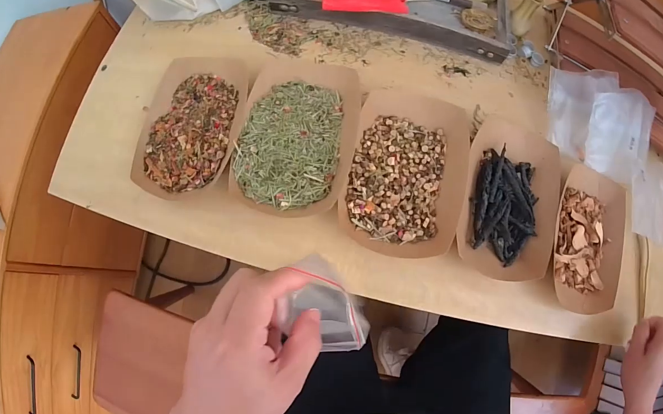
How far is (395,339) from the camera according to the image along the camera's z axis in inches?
37.65

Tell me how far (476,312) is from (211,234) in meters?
0.301

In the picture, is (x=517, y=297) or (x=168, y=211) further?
(x=168, y=211)

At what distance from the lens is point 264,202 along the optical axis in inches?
13.20

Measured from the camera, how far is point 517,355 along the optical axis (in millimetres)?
899

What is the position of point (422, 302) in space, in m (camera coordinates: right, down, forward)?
(0.094, 0.099, 0.340)

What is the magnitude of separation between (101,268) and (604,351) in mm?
1483

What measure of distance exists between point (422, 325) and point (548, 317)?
71.4 centimetres

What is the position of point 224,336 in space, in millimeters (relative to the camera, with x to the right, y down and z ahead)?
(-60, 72, 176)

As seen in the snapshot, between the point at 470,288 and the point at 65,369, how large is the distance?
3.256ft

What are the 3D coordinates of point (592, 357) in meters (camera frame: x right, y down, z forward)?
(0.767, 0.435, 0.722)

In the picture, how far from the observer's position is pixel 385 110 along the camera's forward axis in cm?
37.4

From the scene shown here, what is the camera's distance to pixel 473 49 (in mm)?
376

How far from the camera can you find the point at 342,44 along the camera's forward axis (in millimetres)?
395

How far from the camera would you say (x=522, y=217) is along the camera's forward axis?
33.7 centimetres

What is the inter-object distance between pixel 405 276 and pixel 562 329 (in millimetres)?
216

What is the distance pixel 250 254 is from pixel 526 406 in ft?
2.134

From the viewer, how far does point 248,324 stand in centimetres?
17.9

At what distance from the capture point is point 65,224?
635mm
